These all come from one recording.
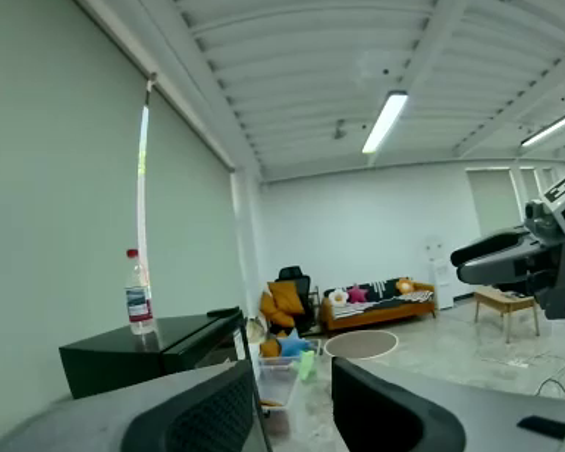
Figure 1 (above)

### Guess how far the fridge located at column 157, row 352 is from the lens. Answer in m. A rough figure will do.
about 0.3 m

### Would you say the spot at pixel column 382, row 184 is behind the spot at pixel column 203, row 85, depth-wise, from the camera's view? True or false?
true

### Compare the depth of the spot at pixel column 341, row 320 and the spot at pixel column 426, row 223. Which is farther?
the spot at pixel column 426, row 223

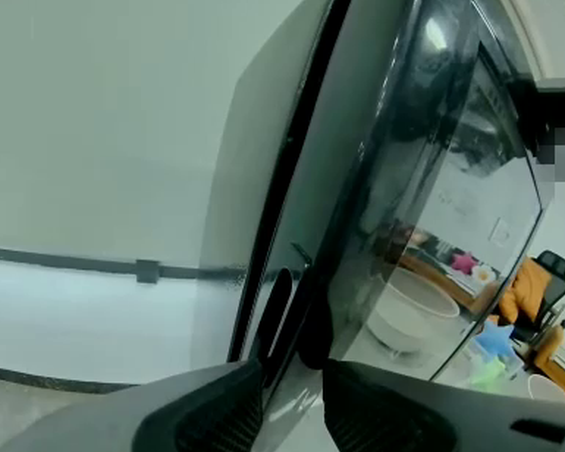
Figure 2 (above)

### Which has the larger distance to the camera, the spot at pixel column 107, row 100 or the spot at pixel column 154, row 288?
the spot at pixel column 154, row 288

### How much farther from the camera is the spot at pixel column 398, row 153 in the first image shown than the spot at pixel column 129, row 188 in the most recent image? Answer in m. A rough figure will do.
3.2 m

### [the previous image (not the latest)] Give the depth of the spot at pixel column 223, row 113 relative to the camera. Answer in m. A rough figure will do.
about 2.2 m

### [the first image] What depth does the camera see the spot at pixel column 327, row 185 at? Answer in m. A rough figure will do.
about 3.9 m

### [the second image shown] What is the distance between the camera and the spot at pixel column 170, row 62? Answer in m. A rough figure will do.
about 0.5 m

